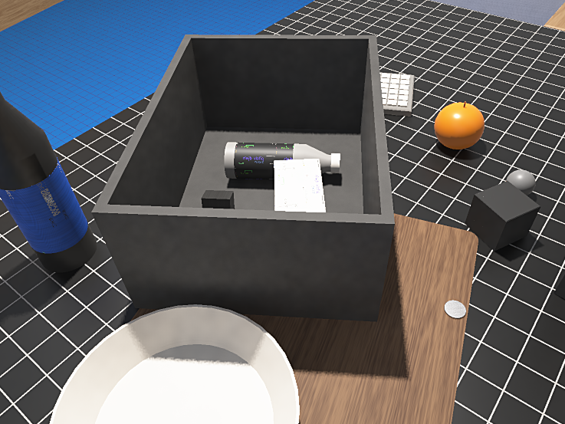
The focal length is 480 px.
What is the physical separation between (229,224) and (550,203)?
50.1 centimetres

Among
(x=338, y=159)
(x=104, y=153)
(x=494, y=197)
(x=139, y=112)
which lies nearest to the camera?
(x=494, y=197)

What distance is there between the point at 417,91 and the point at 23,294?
75.6 cm

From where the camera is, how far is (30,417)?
50.9 centimetres

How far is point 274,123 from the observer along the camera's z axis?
2.793ft

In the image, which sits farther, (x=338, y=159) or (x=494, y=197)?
(x=338, y=159)

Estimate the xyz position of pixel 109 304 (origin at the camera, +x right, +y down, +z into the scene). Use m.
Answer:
(-0.220, 0.117, 0.608)

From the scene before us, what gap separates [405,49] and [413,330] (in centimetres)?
71.2

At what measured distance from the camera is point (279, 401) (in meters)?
0.49

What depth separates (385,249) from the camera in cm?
48.0

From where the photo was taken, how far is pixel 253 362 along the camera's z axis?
532mm

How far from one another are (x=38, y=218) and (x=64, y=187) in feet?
0.15

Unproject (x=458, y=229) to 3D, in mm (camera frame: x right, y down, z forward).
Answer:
(247, 25, 672)

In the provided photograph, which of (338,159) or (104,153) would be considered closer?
(338,159)

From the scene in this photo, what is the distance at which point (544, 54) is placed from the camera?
3.336ft

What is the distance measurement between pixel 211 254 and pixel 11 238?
366mm

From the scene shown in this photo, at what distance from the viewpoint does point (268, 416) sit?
49.5 centimetres

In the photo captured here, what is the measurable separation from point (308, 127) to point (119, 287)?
1.391 feet

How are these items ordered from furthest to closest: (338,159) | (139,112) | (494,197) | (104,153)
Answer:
(139,112) → (104,153) → (338,159) → (494,197)

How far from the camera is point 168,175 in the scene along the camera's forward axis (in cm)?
67.1

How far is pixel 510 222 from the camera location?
0.61 meters

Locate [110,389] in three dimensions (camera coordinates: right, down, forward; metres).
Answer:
(-0.187, 0.193, 0.521)
